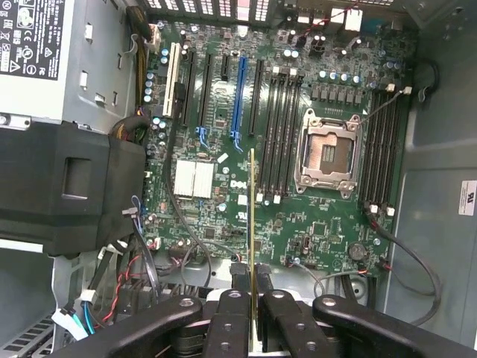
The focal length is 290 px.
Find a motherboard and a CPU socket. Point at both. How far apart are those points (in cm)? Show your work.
Motherboard: pixel (287, 93), depth ≈ 35.6 cm
CPU socket: pixel (326, 160), depth ≈ 35.8 cm
Gap across the image ≈ 9.5 cm
Depth gap = 35.8 - 35.6 = 0.2 cm
Total distance = √(gap across the image² + depth gap²) = √(9.5² + 0.2²) = 9.5 cm
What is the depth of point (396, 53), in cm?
35.8
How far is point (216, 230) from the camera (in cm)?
36.4
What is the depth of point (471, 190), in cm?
25.2
